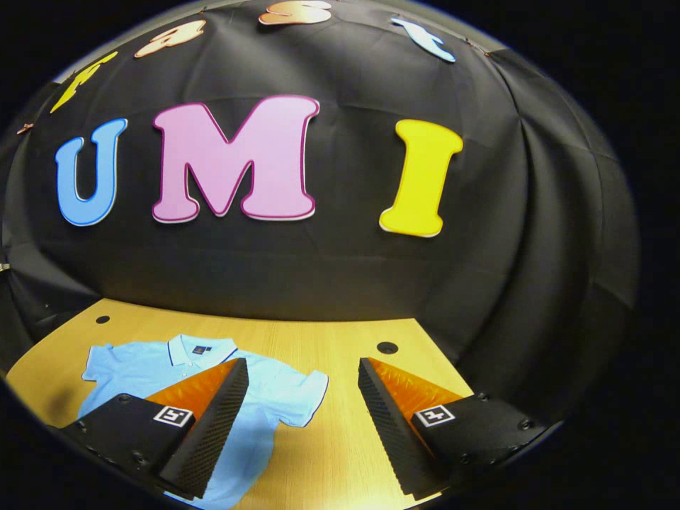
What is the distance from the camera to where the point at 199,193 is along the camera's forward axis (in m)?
0.404

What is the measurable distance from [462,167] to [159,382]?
0.877m

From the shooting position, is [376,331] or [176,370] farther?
[376,331]

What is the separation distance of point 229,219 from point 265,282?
7.84 inches

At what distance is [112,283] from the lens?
44.0 centimetres

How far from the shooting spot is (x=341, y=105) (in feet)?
1.265

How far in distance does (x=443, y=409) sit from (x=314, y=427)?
1.032 feet

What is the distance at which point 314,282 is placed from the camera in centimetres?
55.0

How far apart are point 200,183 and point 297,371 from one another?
0.495 m

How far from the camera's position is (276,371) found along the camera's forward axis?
39.1 centimetres

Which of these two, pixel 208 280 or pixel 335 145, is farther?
pixel 208 280

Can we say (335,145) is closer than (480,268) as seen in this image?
Yes

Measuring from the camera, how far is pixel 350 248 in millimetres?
523

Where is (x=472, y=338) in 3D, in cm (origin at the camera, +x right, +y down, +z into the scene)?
(47.0, 31.3, 64.1)

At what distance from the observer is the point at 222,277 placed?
509mm

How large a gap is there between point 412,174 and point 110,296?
3.301 feet

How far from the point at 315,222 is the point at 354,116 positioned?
28.2cm

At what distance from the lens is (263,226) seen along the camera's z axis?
1.523 feet

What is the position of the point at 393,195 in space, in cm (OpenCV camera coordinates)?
(12.3, -15.0, 48.3)

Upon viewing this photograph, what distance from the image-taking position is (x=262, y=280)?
529 mm

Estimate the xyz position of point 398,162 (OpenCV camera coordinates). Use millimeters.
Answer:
(136, -229, 455)
